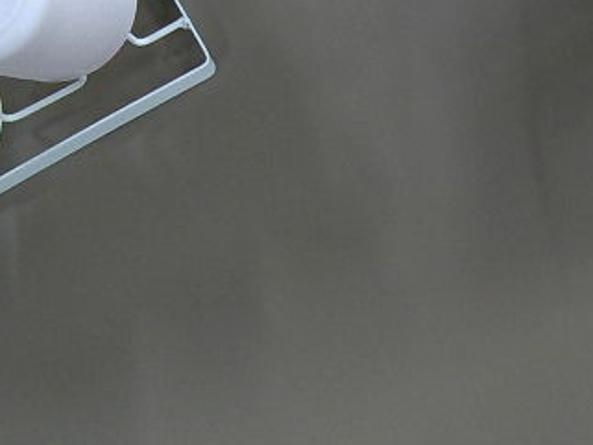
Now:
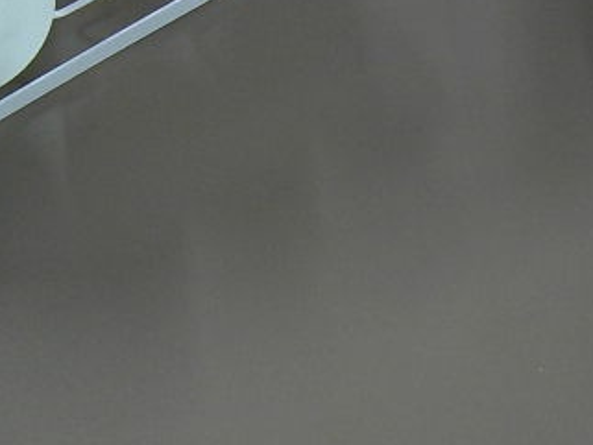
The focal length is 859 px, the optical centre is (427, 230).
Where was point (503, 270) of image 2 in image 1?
[447, 370]
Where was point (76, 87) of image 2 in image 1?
[30, 187]
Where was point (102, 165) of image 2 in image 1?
[54, 264]
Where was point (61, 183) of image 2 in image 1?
[13, 283]
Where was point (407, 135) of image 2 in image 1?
[354, 236]
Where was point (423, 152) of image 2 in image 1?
[371, 253]
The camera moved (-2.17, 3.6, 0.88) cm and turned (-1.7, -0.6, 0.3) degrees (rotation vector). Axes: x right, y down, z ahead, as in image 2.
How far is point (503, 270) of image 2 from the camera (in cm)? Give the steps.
In image 1: (447, 370)
Lens distortion: small
Corrected for the turn = (447, 370) rotated by (1.7, 0.6, -0.3) degrees = (457, 344)
Parallax in y = 344 − 270 = 74 px
Pixels from centre = 344 − 230 = 114 px
Depth = (focal length × move down − pixels from centre × move ahead) ÷ parallax = (859 × 3.6 − 114 × 0.88) ÷ 74 = (3092.4 − 100.32) ÷ 74 = 2992.08 ÷ 74 = 40.4 cm
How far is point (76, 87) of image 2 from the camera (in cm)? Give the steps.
In image 1: (30, 187)
Lens distortion: small
Corrected for the turn = (30, 187) rotated by (1.7, 0.6, -0.3) degrees = (40, 164)
Parallax in y = 164 − 87 = 77 px
Pixels from centre = 164 − 230 = -66 px
Depth = (focal length × move down − pixels from centre × move ahead) ÷ parallax = (859 × 3.6 − (-66) × 0.88) ÷ 77 = (3092.4 − (-58.08)) ÷ 77 = 3150.48 ÷ 77 = 40.9 cm
